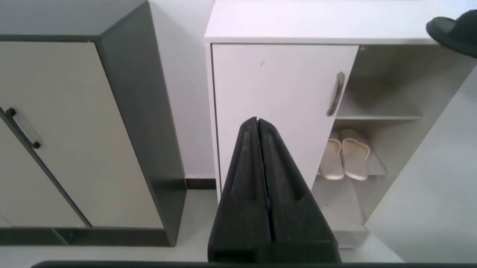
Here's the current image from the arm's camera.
Do you know how wide the slipper @ (355, 152) is? Tell me briefly.
Roughly 0.081m.
Depth of the slipper @ (355, 152) from the viewer? Tell me briefly.
About 0.747m from the camera.
